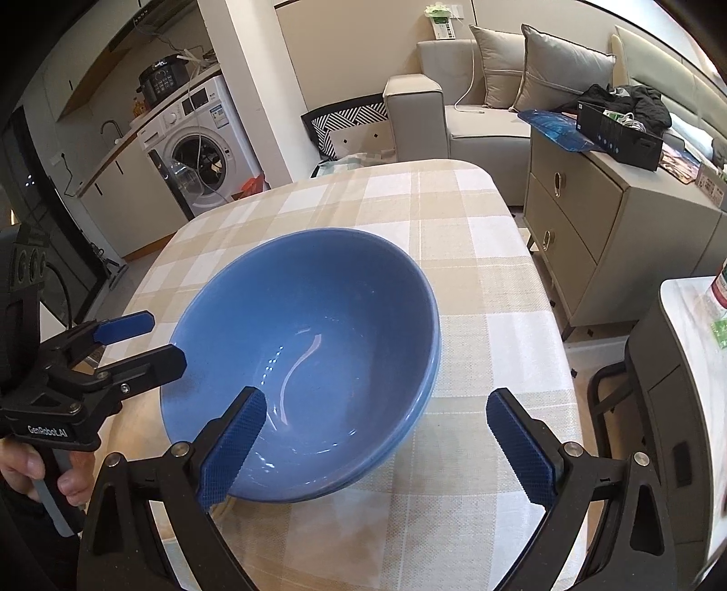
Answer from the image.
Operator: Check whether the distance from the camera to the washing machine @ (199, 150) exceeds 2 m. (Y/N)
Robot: N
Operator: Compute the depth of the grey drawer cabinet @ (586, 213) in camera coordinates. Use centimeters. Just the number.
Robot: 41
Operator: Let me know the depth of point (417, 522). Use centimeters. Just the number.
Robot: 15
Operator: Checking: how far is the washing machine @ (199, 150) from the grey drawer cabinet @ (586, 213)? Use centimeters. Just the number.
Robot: 150
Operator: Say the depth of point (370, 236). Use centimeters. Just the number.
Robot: 17
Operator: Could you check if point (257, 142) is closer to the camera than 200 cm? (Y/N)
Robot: Y
